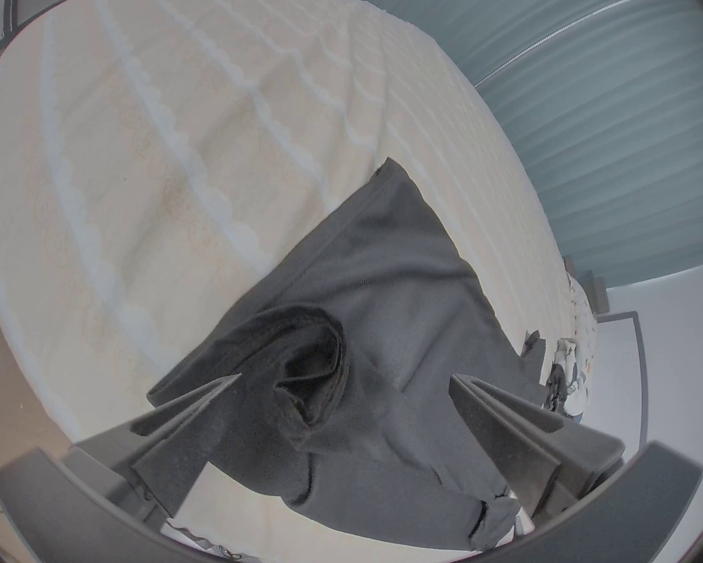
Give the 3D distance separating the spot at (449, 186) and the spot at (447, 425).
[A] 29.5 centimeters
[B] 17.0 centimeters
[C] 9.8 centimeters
A
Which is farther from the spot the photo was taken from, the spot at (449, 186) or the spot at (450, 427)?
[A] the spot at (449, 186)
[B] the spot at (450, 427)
A
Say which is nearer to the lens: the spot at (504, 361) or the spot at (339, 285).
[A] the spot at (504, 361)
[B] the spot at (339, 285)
B
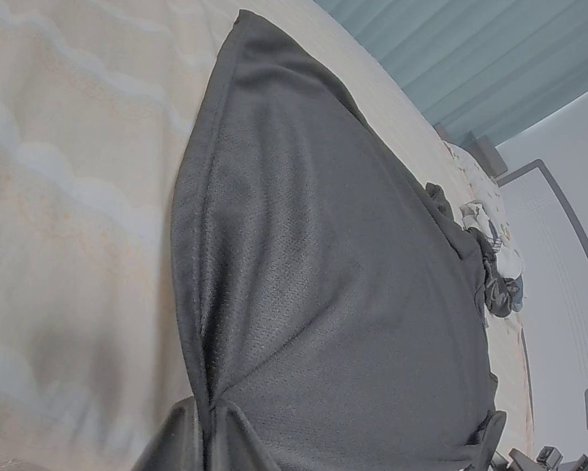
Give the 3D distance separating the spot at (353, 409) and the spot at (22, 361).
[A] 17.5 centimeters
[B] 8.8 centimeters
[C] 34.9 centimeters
A
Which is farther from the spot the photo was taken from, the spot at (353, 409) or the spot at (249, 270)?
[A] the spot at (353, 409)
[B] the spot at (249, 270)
A
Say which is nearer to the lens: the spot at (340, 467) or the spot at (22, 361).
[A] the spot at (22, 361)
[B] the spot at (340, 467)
A
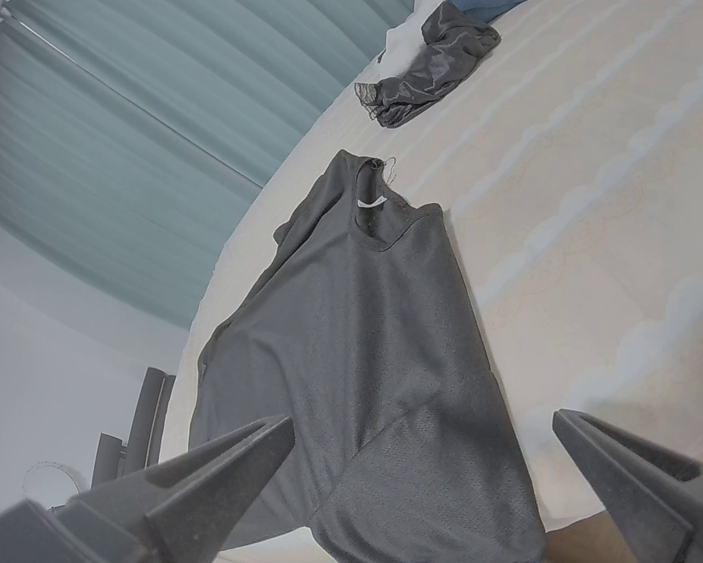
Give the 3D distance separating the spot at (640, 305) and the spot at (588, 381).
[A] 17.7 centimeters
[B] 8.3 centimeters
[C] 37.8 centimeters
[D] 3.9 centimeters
D
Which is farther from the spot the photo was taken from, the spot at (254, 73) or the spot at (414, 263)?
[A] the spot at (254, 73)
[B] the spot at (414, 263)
A
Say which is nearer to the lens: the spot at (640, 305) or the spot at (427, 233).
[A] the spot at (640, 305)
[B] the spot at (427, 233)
A
